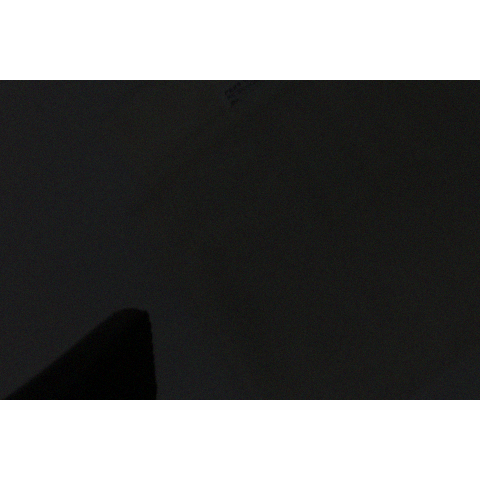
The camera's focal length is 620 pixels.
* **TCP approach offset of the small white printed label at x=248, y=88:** 4.9 inches
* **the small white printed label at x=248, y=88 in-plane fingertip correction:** 1.1 inches left and 0.6 inches up
